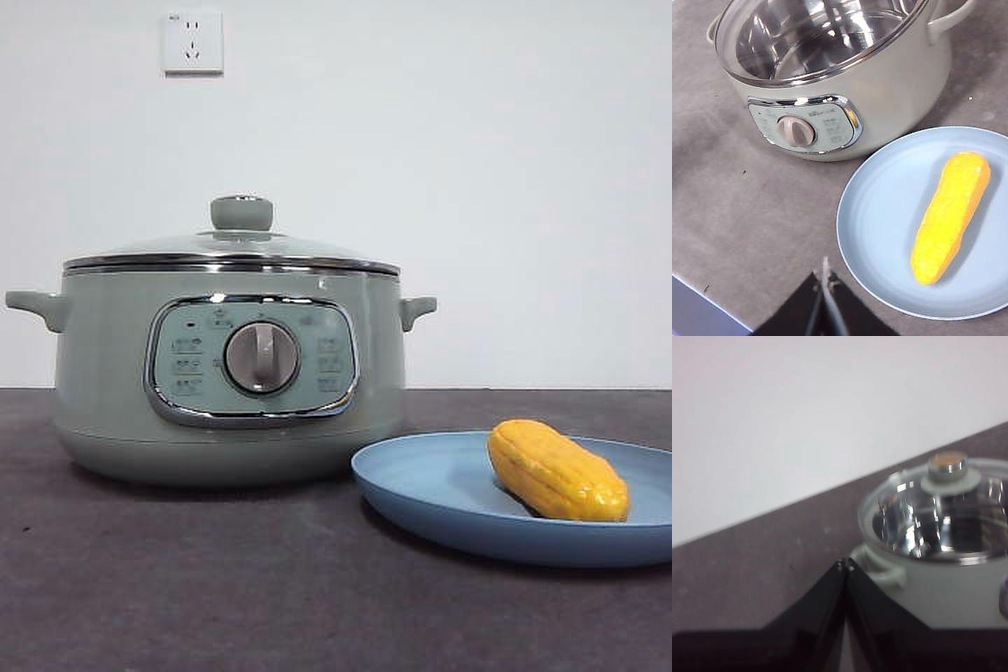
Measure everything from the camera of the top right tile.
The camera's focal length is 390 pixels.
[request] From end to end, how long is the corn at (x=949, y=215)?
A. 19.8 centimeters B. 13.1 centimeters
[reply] B
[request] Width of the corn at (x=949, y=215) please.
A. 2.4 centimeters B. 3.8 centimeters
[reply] B
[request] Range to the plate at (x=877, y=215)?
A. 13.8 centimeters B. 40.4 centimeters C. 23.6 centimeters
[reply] B
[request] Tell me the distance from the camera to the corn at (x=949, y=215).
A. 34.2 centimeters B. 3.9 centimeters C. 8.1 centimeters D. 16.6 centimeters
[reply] A
